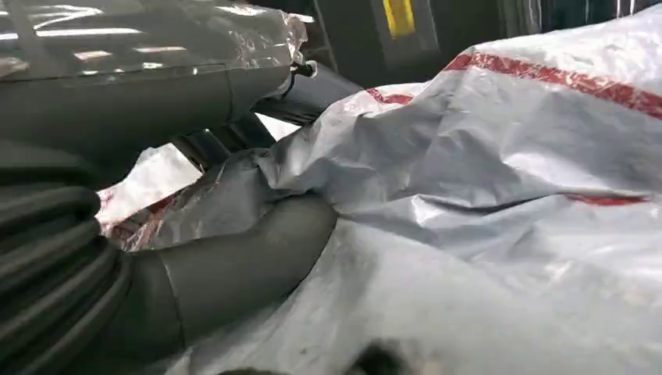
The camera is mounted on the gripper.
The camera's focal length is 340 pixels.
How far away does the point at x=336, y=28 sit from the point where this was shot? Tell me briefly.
Looking through the camera, the point at x=336, y=28 is about 11.7 in away.
